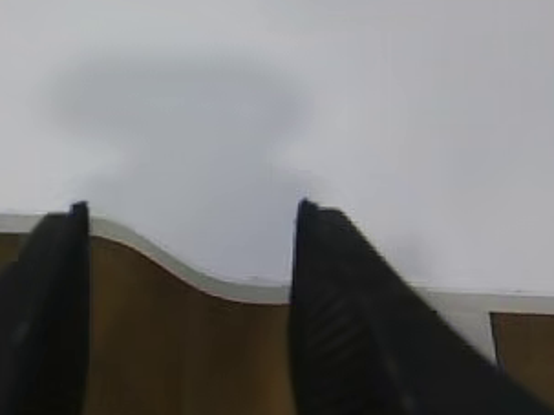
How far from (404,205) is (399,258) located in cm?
2.2

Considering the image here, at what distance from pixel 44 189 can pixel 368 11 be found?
0.519ft

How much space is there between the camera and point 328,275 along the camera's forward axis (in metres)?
0.102

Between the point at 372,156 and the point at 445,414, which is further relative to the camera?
the point at 372,156

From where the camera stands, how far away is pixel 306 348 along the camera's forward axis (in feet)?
0.378

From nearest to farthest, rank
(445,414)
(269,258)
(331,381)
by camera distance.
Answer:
(445,414), (331,381), (269,258)

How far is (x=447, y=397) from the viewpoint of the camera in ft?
0.264

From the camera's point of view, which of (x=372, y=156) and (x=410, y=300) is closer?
(x=410, y=300)

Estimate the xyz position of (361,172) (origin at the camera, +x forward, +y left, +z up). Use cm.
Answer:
(35.2, -3.2, 1.4)

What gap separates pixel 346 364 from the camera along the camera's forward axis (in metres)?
0.096

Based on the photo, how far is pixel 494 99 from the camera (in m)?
0.371

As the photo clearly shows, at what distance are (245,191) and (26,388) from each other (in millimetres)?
264

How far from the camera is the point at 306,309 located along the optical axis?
0.375ft

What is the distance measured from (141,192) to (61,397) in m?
0.245

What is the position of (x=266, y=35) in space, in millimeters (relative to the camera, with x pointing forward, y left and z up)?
(380, 4, 73)

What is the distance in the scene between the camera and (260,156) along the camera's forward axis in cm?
35.3

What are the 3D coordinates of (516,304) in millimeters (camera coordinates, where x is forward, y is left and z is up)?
(338, -85, -33)

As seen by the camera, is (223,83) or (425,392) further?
(223,83)

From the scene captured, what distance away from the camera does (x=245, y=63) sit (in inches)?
14.66

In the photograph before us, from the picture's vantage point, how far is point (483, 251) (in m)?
0.341

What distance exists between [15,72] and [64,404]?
0.285 metres

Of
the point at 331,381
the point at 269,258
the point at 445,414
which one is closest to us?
the point at 445,414

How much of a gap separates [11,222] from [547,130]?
212mm
